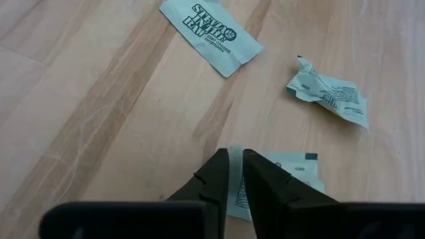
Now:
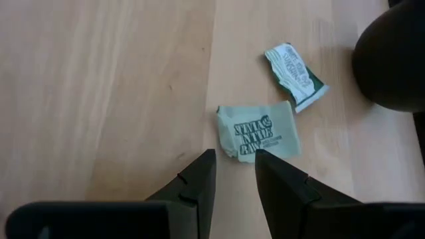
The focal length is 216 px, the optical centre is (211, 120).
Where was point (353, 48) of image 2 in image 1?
out of view
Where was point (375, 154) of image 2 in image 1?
out of view
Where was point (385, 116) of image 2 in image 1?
out of view
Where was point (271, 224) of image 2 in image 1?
on the gripper
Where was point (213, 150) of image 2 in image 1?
on the gripper
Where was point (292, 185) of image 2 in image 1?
on the gripper
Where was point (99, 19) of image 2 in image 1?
out of view
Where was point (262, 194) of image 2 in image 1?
on the gripper
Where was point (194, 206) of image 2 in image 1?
on the gripper
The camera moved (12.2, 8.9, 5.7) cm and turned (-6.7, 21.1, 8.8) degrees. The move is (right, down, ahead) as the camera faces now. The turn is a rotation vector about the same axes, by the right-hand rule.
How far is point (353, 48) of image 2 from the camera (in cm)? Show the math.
Match in image 1: out of view, so can't triangulate
Estimated depth ≈ 24.2 cm
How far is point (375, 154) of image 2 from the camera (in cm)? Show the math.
Match in image 1: out of view, so can't triangulate
Estimated depth ≈ 21.0 cm
